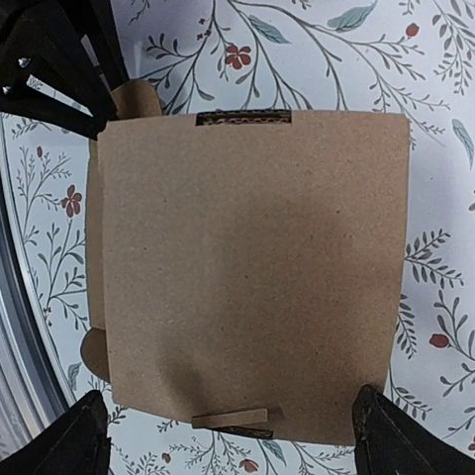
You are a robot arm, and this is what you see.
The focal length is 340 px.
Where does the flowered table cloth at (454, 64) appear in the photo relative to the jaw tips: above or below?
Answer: above
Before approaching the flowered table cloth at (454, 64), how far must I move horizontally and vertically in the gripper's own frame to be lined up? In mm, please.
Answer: right by 114 mm, up by 112 mm
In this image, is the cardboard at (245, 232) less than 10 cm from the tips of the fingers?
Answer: yes
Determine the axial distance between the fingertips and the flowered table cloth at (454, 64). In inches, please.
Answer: 3.5 in
